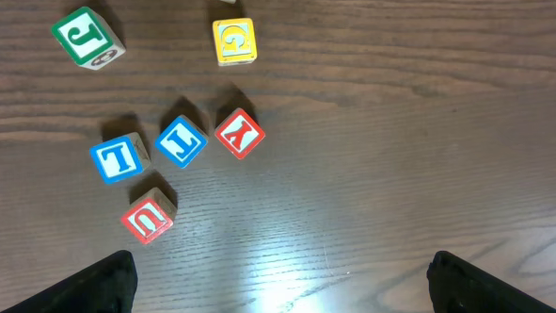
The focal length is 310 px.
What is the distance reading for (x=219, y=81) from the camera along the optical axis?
26.5cm

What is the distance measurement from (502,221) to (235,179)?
31.6cm

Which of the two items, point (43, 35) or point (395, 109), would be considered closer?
point (43, 35)

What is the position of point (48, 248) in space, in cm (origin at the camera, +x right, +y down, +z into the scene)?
(-19.9, 7.9, 26.2)

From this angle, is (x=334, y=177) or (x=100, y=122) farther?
(x=334, y=177)

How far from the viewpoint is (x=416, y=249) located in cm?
33.6

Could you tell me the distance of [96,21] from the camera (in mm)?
212

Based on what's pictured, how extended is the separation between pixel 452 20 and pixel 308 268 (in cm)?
28.4

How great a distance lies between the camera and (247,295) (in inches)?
12.10

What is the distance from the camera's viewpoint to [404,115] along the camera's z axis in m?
0.30

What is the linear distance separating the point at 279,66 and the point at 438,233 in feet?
0.83

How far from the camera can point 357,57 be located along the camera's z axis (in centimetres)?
28.4

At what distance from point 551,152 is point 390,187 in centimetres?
20.6

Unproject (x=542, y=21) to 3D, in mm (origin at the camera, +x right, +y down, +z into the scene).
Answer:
(274, -140, 315)

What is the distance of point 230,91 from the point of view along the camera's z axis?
10.54 inches

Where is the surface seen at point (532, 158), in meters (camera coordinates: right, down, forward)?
(0.291, 0.003, 0.345)

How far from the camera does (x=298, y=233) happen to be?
305mm

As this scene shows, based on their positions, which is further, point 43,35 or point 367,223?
point 367,223

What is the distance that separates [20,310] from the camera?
6.2 cm

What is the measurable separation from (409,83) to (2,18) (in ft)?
1.12

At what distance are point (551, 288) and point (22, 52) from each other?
62.4cm
